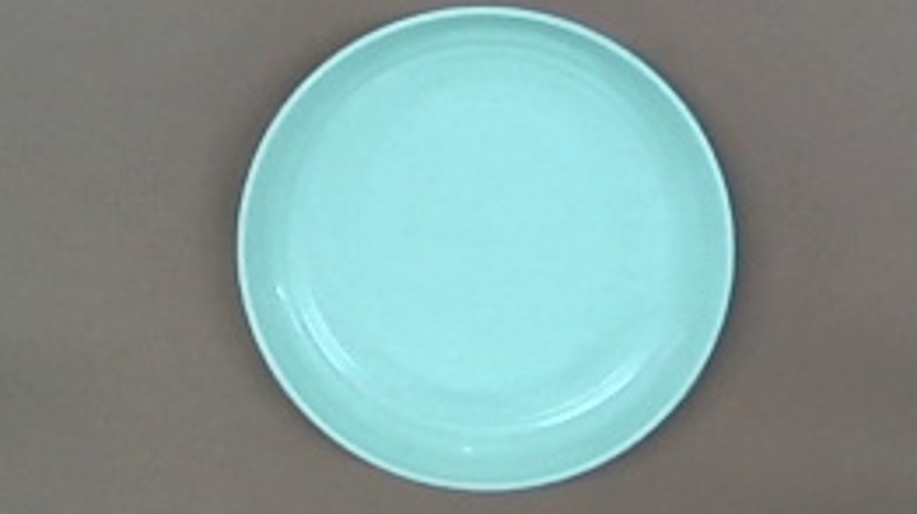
Query: What would you say the width of the blue plate located at (488, 222) is in centimeters? Reply in plain English.
Result: Roughly 19.8 centimetres.
Query: Quick one: depth of the blue plate located at (488, 222) in centimeters? Reply in plain English.
Result: I'd estimate 55.9 centimetres.
